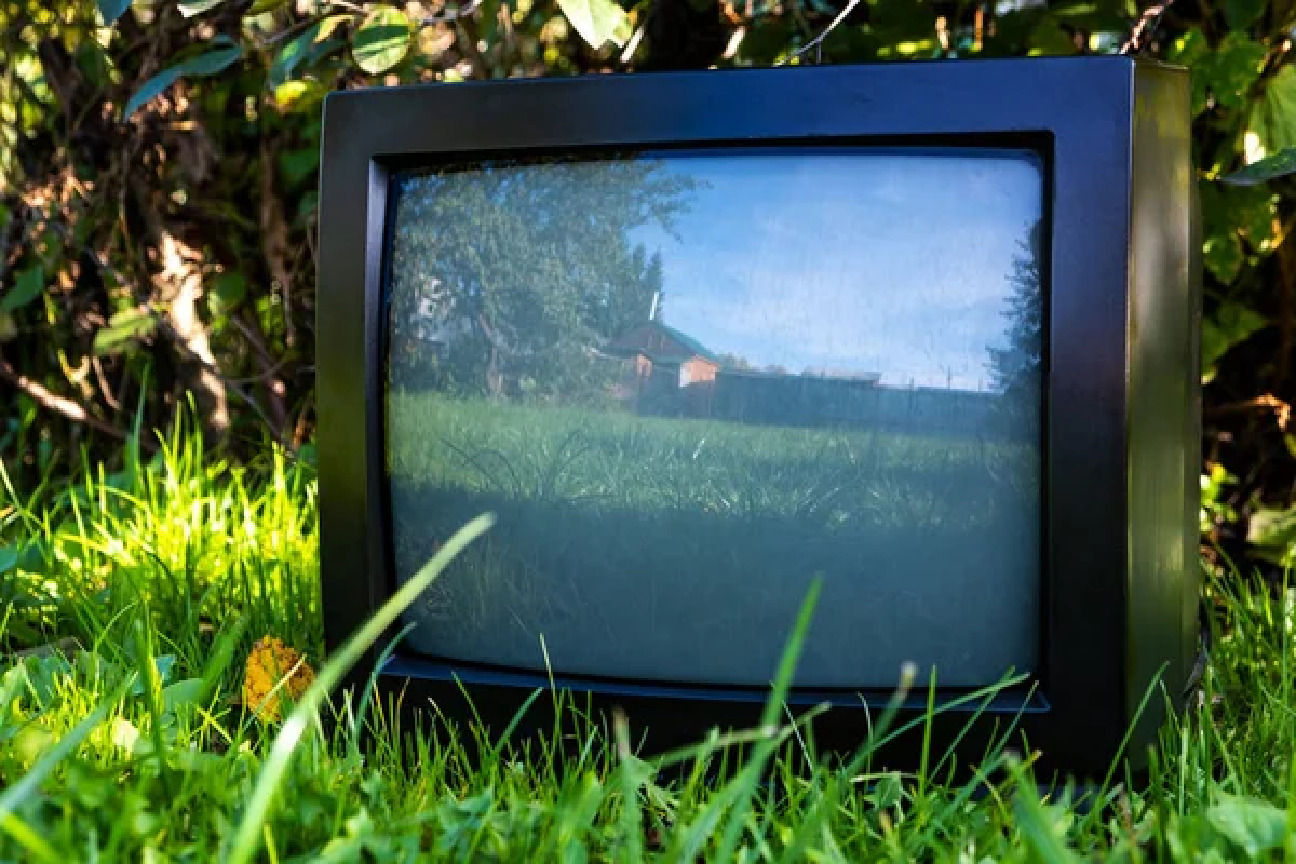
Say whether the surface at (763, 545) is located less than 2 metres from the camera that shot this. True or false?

True

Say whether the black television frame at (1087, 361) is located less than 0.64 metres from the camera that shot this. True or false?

False

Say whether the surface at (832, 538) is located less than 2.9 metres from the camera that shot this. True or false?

True

